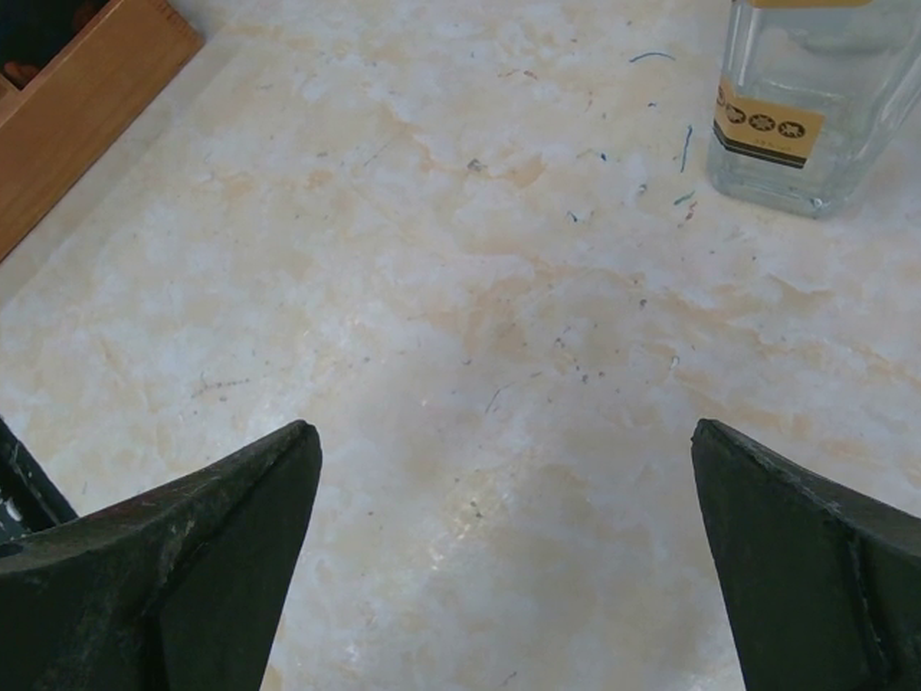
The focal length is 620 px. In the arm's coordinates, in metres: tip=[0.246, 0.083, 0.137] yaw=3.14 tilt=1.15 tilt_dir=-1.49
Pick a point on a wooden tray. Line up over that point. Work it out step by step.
Wooden tray: at (7, 143)
Going straight down, the gripper lands at: (561, 476)
Error right in the image ≈ -0.283 m
Error up in the image ≈ 0.170 m
Image right, in the arm's axes = (cos(yaw), sin(yaw)) = (cos(3.14), sin(3.14)) = (-1.000, 0.002)
Image up, in the arm's axes = (-sin(yaw), cos(yaw)) = (-0.002, -1.000)
Move = error right × image right + error up × image up = -0.283 × (-1.000, 0.002) + 0.170 × (-0.002, -1.000) = (0.283, -0.171) m
Target = tip + move = (0.246, 0.083) + (0.283, -0.171) = (0.529, -0.088) m
Distance to move = √(0.283² + (-0.171)²) = 0.331 m
Lined up already (within 0.02 m)? 0.331 ≥ 0.02, so no
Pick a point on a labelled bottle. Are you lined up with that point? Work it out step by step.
Labelled bottle: at (833, 64)
Going straight down, the gripper lands at: (561, 476)
Error right in the image ≈ 0.095 m
Error up in the image ≈ 0.113 m
Image right, in the arm's axes = (cos(yaw), sin(yaw)) = (cos(3.14), sin(3.14)) = (-1.000, 0.002)
Image up, in the arm's axes = (-sin(yaw), cos(yaw)) = (-0.002, -1.000)
Move = error right × image right + error up × image up = 0.095 × (-1.000, 0.002) + 0.113 × (-0.002, -1.000) = (-0.095, -0.113) m
Target = tip + move = (0.246, 0.083) + (-0.095, -0.113) = (0.151, -0.030) m
Distance to move = √((-0.095)² + (-0.113)²) = 0.148 m
Lined up (within 0.02 m)? 0.148 ≥ 0.02, so no
